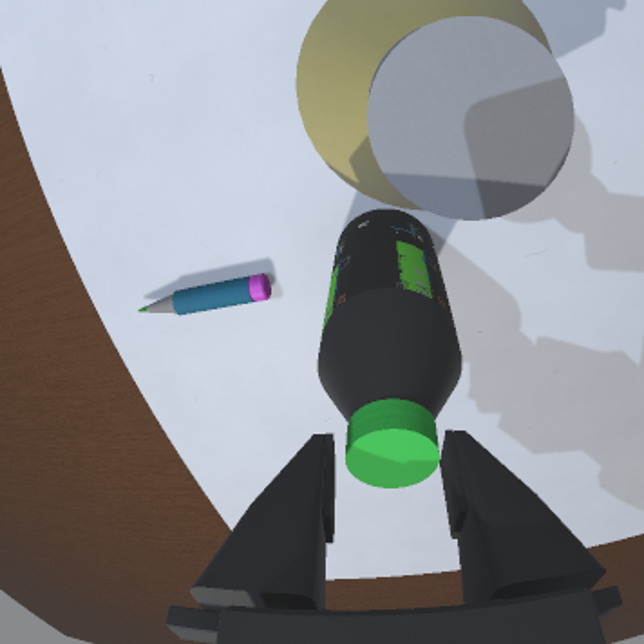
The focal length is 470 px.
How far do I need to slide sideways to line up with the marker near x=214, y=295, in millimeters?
left by 93
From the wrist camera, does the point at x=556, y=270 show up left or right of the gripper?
right
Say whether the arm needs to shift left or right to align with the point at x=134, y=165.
left
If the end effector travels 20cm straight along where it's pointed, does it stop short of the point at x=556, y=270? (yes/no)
No
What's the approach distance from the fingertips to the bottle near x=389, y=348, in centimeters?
3.0
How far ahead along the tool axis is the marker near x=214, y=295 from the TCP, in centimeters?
13.5
